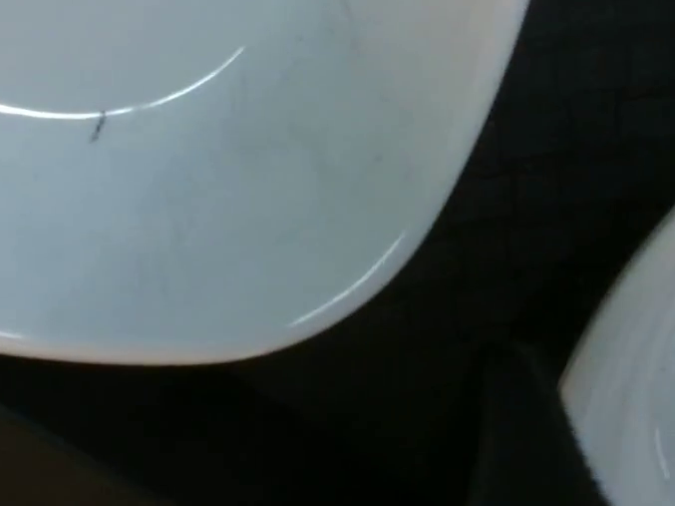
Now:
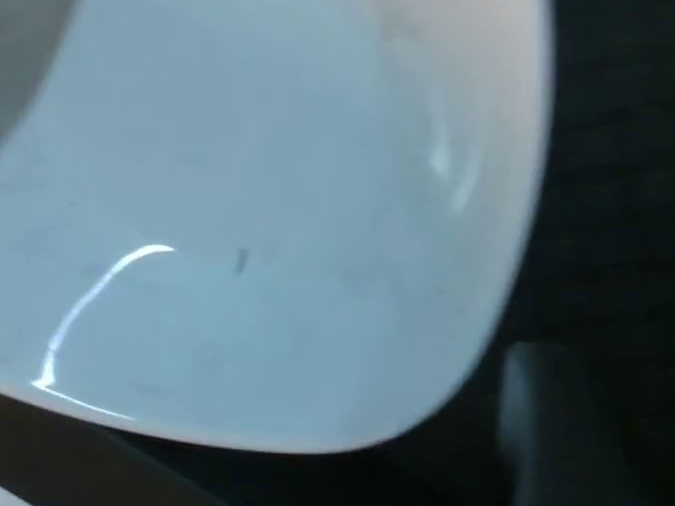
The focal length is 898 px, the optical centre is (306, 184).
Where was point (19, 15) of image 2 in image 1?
out of view
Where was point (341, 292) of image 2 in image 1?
[232, 170]
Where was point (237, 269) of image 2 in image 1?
[89, 139]
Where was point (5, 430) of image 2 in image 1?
out of view
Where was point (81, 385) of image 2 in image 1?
out of view
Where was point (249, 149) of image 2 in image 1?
out of view
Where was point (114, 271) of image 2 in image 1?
out of view
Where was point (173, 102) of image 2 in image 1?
out of view
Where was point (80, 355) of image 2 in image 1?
out of view
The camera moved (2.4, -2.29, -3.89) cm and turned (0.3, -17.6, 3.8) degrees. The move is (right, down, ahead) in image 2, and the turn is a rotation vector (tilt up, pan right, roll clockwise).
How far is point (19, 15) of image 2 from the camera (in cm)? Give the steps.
Match in image 1: out of view, so can't triangulate
Depth by eye: about 17.9 cm
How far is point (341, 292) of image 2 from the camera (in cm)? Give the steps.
Match in image 1: (232, 170)
Lens distortion: small
Corrected for the turn = (232, 170) rotated by (-0.3, 17.6, -3.8) degrees = (511, 170)
Shift in x = 511 - 341 = 170 px
Pixels from centre = 511 - 306 = 205 px
Depth = (focal length * move right - pixels from centre * move ahead) / shift = (898 * 2.4 - 205 * (-3.89)) / 170 = (2155.2 - (-797.45)) / 170 = 2952.65 / 170 = 17.4 cm
